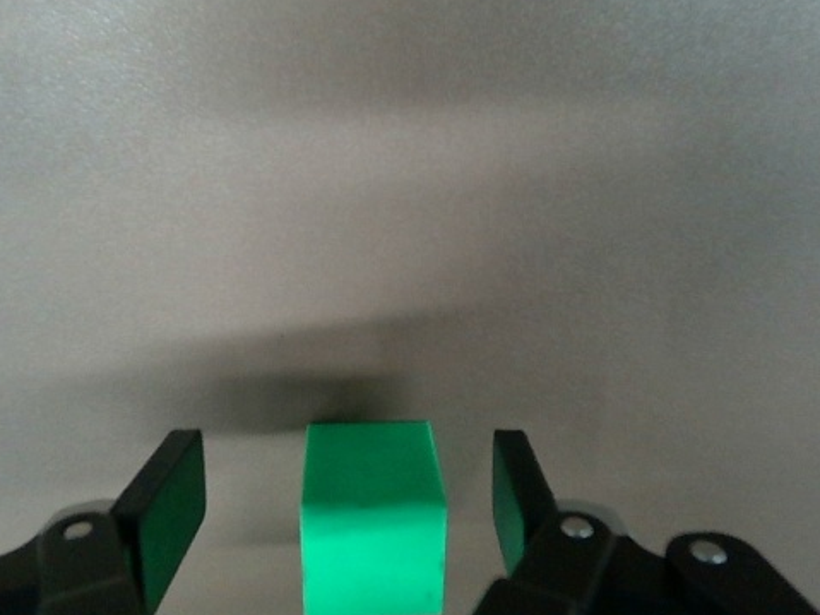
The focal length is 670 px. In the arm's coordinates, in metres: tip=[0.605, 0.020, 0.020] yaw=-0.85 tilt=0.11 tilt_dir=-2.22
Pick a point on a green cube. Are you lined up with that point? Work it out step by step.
Green cube: at (375, 519)
Going straight down, the gripper lands at: (346, 486)
Offset right in the picture: about 0.008 m
Offset up in the picture: about 0.003 m
Picture right, in the arm's axes = (cos(yaw), sin(yaw)) = (cos(-0.85), sin(-0.85)) = (0.660, -0.751)
Picture up, in the arm's axes = (-sin(yaw), cos(yaw)) = (0.751, 0.660)
Move = offset right * picture right + offset up * picture up = 0.008 * (0.660, -0.751) + 0.003 * (0.751, 0.660) = (0.008, -0.004) m
Target = tip + move = (0.605, 0.020) + (0.008, -0.004) = (0.613, 0.016) m
Length of the move = sqrt(0.008^2 + (-0.004)^2) = 0.009 m
Lined up (within 0.02 m)? 0.009 < 0.02, so yes
